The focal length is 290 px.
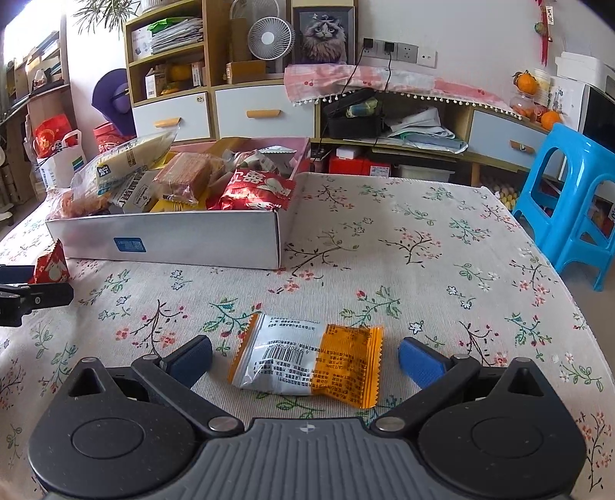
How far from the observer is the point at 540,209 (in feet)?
2.23

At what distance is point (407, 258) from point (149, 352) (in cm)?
19.3

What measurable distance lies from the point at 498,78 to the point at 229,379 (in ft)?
4.63

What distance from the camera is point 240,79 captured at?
2.662 ft

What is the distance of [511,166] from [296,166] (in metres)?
1.04

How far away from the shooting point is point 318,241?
0.23 metres

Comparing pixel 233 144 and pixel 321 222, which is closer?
pixel 321 222

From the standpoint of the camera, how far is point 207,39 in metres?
0.70

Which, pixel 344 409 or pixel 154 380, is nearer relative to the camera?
pixel 154 380

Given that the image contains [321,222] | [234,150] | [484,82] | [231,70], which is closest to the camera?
[321,222]

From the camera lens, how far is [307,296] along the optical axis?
182 mm

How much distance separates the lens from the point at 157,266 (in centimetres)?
20.3

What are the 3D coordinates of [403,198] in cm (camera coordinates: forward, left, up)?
(29.4, -10.3, 8.0)

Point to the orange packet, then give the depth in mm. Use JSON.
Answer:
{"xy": [308, 360], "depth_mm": 133}

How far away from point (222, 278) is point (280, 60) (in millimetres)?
1074

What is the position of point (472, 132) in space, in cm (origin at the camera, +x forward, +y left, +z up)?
(80.0, -57.6, 49.1)

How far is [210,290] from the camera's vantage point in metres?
0.18

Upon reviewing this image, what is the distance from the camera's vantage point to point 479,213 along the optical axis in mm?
280
